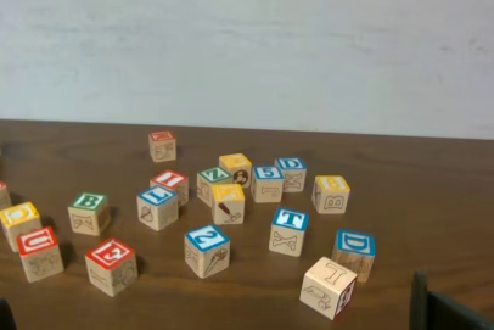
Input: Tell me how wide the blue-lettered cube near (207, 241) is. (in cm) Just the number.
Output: 4.3
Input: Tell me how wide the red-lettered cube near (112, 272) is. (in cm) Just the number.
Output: 4.5
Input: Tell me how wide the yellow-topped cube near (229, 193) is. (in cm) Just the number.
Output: 3.0
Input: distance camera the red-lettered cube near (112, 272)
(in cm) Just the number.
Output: 30.7
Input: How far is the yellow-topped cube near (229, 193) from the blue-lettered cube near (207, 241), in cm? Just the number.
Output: 8.0
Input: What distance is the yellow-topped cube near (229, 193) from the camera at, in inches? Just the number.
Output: 15.7
